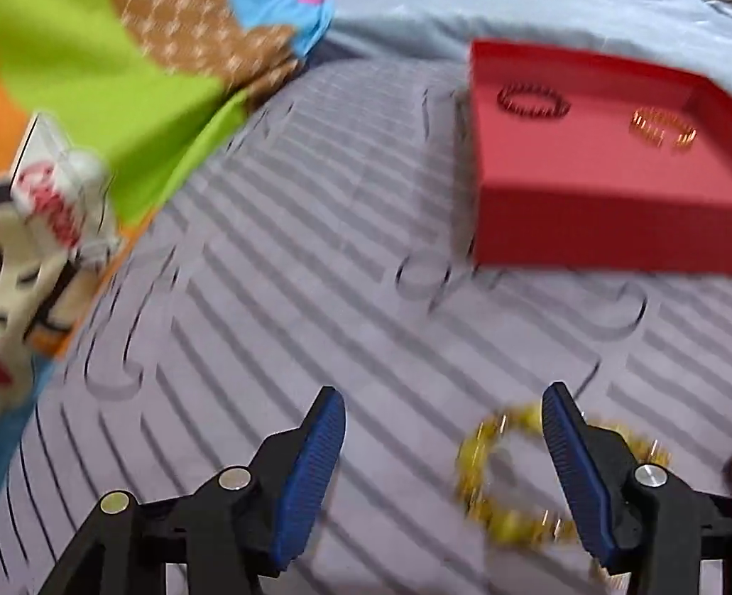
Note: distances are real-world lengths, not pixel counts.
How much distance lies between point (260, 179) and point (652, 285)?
24.4cm

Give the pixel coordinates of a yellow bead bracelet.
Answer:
(496, 484)

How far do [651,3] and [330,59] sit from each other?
0.753 meters

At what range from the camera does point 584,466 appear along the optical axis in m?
0.077

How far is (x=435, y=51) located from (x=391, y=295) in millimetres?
410

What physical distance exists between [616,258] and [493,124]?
165mm

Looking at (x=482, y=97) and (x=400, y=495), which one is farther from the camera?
(x=482, y=97)

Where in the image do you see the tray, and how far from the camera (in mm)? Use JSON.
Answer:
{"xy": [639, 236], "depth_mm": 172}

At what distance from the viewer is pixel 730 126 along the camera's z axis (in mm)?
255

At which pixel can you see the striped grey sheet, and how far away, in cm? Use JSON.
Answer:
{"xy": [270, 328], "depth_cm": 19.5}

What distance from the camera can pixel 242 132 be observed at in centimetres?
33.2

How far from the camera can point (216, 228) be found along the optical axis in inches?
9.70

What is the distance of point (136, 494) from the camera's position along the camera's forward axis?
145 mm

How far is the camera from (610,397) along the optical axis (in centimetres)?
15.2

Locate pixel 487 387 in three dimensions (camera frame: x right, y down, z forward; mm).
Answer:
(47, 36, 164)

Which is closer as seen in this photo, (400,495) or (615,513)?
(615,513)

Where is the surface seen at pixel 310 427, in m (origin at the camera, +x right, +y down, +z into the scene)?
(-0.014, 0.031, 0.100)

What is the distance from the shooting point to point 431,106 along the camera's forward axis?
0.334 meters

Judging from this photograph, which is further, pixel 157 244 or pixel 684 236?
pixel 157 244

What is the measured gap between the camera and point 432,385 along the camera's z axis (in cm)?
16.8
